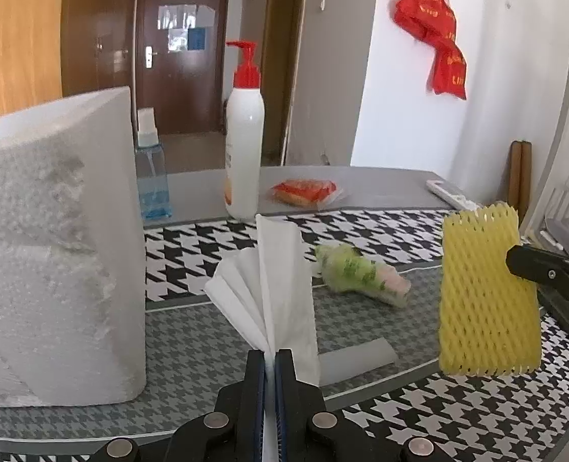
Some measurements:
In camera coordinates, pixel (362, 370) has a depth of 19.8 cm.
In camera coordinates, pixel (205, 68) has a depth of 325.4 cm.
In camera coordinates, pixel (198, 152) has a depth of 295.2 cm.
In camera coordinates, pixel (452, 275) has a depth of 18.1 cm.
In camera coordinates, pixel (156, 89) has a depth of 317.7 cm.
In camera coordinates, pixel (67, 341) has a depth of 11.4 cm.
